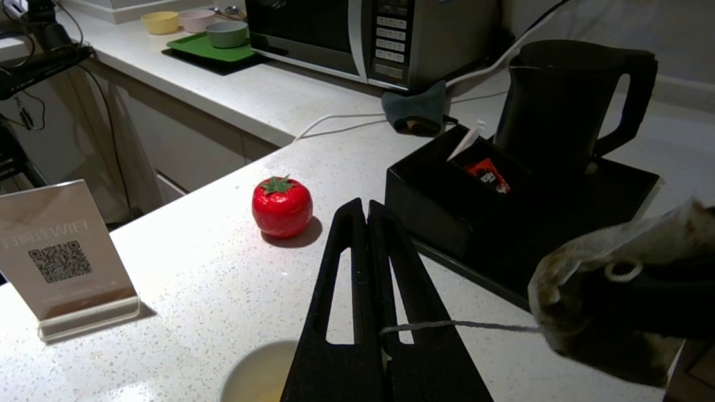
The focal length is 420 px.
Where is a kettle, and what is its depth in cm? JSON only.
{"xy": [567, 71], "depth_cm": 46.6}
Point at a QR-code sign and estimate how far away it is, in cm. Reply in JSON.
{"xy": [61, 262], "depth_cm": 40.6}
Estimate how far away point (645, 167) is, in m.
0.629
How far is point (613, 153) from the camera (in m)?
0.666
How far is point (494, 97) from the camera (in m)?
0.851
